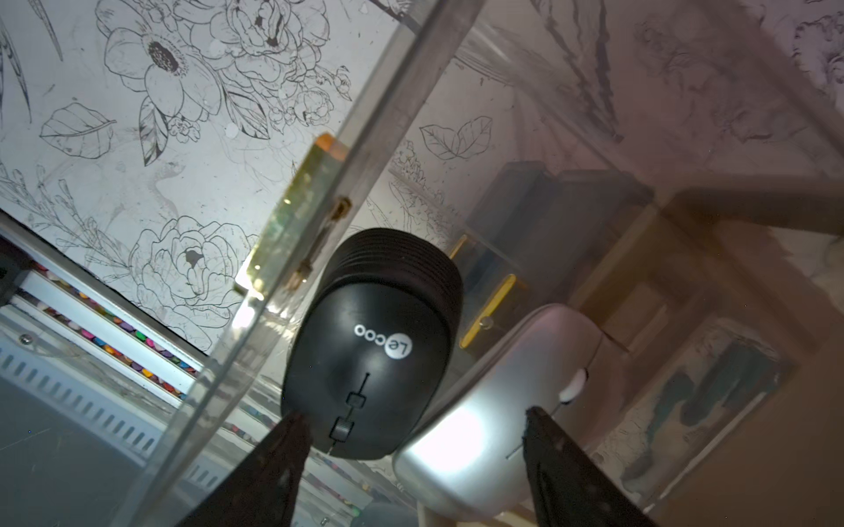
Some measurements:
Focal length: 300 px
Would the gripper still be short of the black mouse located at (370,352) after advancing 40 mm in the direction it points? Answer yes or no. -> No
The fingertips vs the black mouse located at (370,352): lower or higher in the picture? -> The fingertips are lower in the picture.
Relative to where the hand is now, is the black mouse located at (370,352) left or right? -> Left, no doubt.
